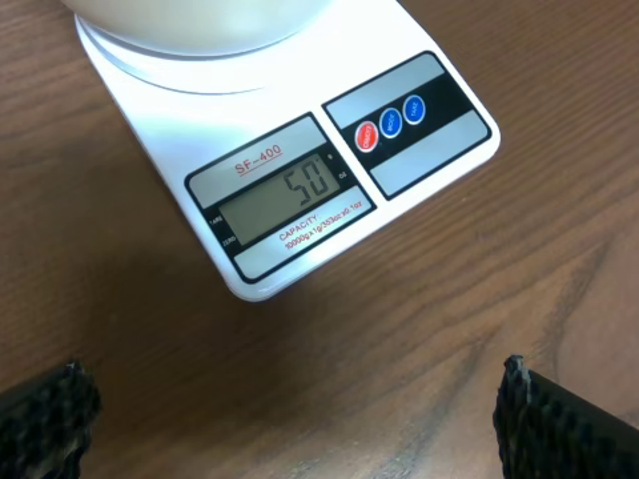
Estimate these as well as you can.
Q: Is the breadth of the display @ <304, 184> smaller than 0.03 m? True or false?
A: True
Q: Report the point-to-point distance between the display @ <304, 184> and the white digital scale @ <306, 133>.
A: Approximately 0.025 m
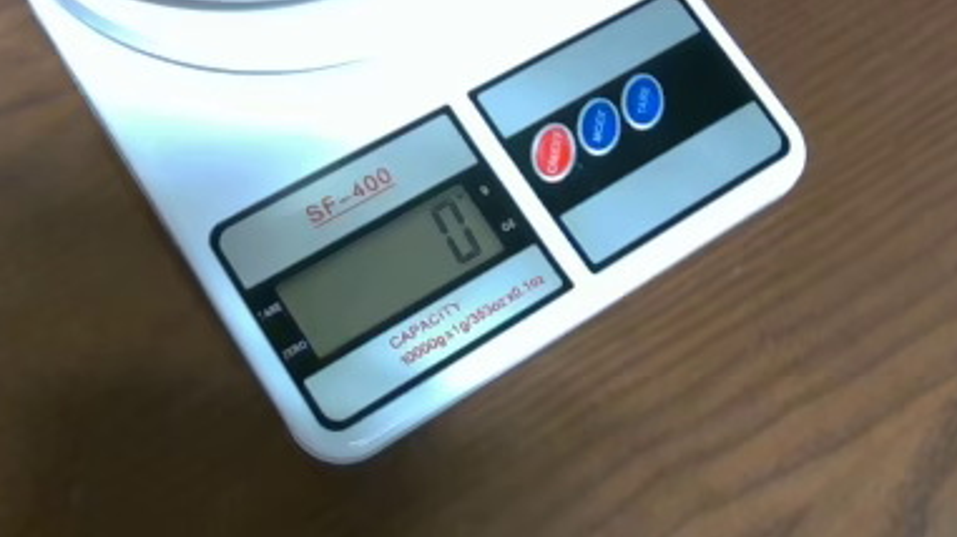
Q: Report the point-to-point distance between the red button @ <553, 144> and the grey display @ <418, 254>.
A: Approximately 0.045 m
